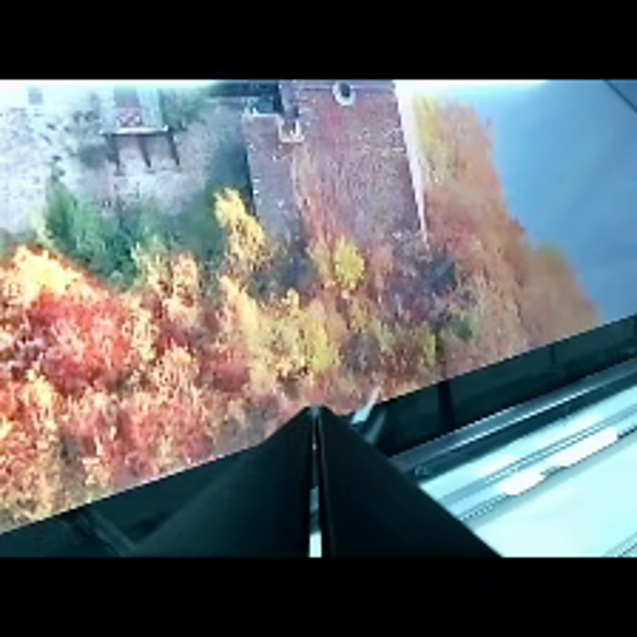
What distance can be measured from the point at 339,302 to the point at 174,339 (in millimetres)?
103

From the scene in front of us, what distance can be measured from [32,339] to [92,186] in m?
0.07

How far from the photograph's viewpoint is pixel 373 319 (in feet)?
1.33

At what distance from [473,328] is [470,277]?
0.03m

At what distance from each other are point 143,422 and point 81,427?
0.03m

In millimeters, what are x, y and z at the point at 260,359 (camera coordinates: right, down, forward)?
(-19, 16, 362)

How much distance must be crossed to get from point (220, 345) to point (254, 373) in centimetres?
2.5

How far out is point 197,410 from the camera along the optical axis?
34.2cm

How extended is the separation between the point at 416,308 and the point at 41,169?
0.23 meters

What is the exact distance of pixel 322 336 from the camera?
0.38 metres

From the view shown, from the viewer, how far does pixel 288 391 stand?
1.220 ft

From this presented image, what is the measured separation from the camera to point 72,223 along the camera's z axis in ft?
1.02

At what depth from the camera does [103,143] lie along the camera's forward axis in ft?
1.04

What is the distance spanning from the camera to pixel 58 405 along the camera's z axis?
30.5cm

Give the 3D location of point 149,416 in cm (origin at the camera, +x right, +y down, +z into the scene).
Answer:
(-7.1, 4.2, 32.8)

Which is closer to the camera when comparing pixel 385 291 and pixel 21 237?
pixel 21 237

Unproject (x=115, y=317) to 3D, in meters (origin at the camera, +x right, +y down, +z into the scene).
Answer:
(-0.085, -0.006, 0.319)

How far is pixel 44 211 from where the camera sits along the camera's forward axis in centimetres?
30.3

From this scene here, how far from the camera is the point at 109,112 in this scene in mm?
320
